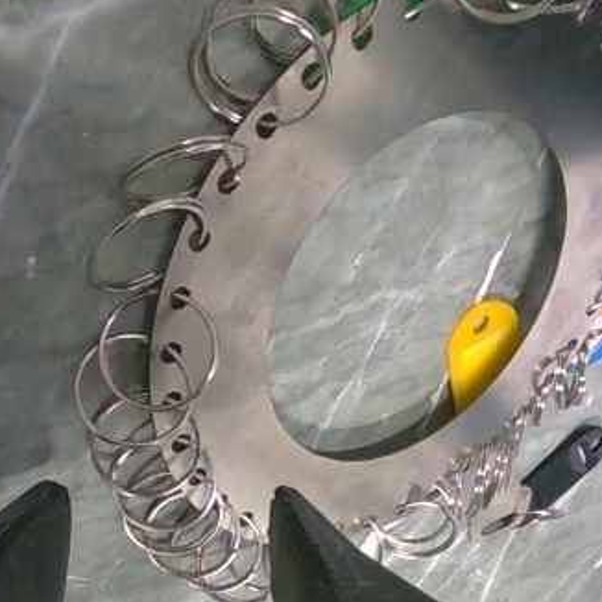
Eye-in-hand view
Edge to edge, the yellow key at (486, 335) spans 1.1 inches.
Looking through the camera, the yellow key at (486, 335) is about 8.4 inches away.
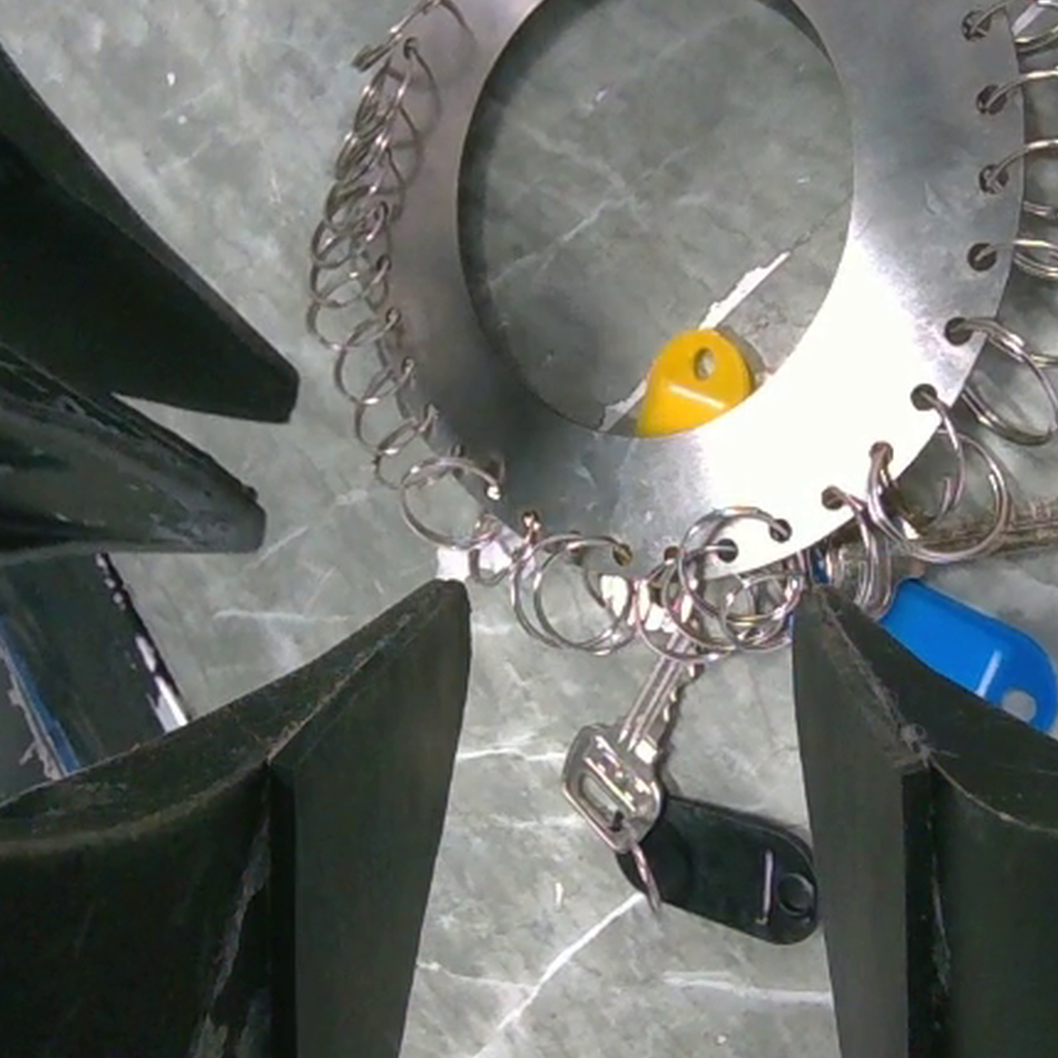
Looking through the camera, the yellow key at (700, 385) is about 7.7 inches away.
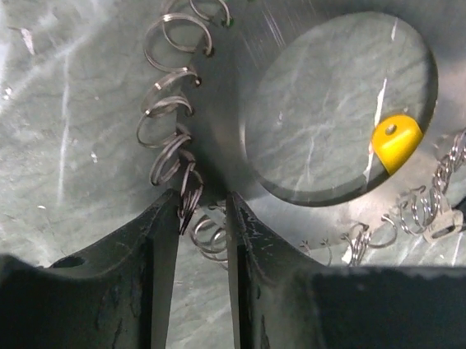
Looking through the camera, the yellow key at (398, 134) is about 6.5 inches away.
